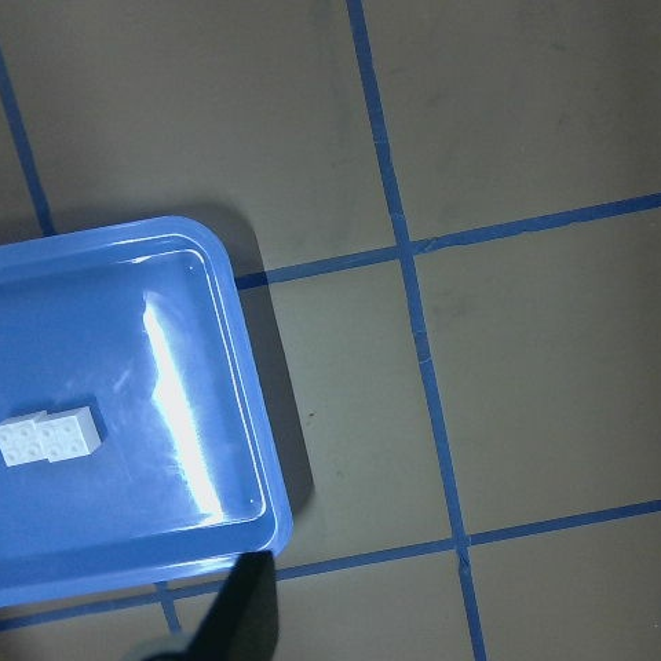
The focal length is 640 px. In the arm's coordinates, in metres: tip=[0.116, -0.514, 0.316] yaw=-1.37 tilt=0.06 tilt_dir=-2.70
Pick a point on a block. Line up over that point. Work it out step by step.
Block: pixel (17, 434)
Where the gripper would land: (429, 336)
Error right in the picture ≈ -0.304 m
Error up in the picture ≈ -0.061 m
Picture right, in the arm's axes = (cos(yaw), sin(yaw)) = (cos(-1.37), sin(-1.37)) = (0.199, -0.980)
Picture up, in the arm's axes = (-sin(yaw), cos(yaw)) = (0.980, 0.199)
Move = error right × picture right + error up × picture up = -0.304 × (0.199, -0.980) + (-0.061) × (0.980, 0.199) = (-0.120, 0.286) m
Target = tip + move = (0.116, -0.514) + (-0.120, 0.286) = (-0.004, -0.228) m
Distance to move = √((-0.120)² + 0.286²) = 0.310 m
Lined up before the move (within 0.02 m)? 0.310 ≥ 0.02, so no
